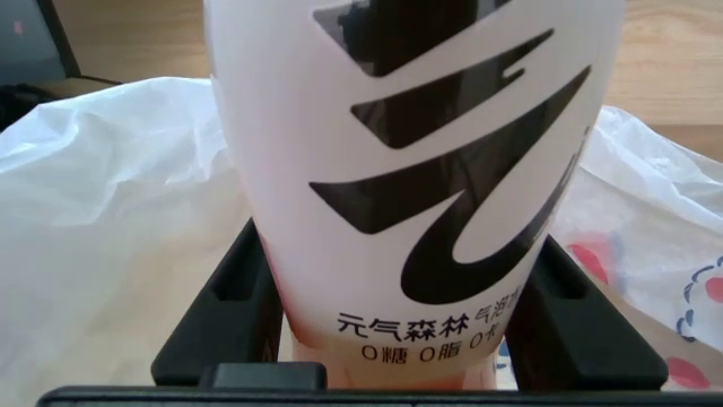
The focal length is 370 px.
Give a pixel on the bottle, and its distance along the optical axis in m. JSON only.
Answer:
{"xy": [407, 147], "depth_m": 0.050}

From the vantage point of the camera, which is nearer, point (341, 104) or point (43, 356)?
point (341, 104)

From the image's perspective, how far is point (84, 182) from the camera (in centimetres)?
9.6

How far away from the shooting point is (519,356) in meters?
0.087

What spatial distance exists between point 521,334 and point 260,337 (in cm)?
5.9

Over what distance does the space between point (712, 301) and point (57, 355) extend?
8.89 inches

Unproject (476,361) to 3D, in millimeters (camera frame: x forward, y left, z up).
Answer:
(82, -26, -35)

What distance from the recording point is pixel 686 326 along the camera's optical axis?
0.149 metres

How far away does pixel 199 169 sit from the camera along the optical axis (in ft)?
0.391

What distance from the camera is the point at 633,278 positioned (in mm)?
161

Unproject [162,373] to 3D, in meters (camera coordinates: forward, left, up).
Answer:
(0.064, 0.034, -0.030)

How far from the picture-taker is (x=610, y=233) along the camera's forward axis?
6.44 inches

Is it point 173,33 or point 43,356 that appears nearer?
point 43,356

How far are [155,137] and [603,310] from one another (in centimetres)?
12.0

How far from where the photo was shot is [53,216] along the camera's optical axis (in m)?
0.093

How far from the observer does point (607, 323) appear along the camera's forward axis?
7.2 centimetres

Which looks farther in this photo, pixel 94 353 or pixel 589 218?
pixel 589 218

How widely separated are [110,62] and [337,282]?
1.533 ft
